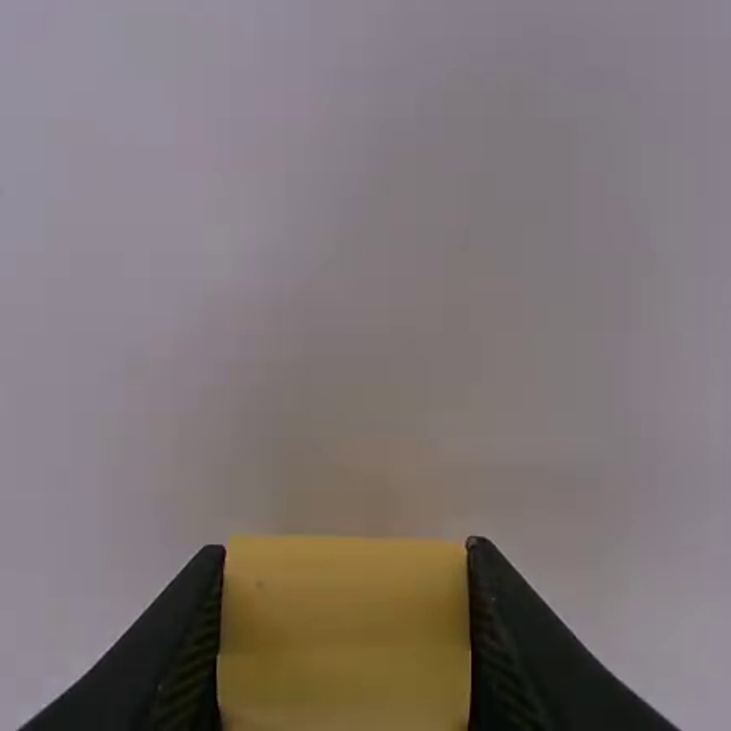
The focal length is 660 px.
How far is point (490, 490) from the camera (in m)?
0.114
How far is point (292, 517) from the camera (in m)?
0.118
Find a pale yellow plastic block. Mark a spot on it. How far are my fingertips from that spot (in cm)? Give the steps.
Where the fingertips would meet: at (343, 578), depth ≈ 9.5 cm
Pale yellow plastic block: at (345, 631), depth ≈ 8.0 cm
Ahead = object depth - fingertip depth = 8.0 - 9.5 = -1.5 cm
Right of the fingertips ≈ 0.0 cm
Down from the fingertips ≈ 0.1 cm
Distance = √(ahead² + right² + down²) = √((-1.5)² + 0.0² + 0.1²) = 1.5 cm
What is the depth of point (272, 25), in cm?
9.6
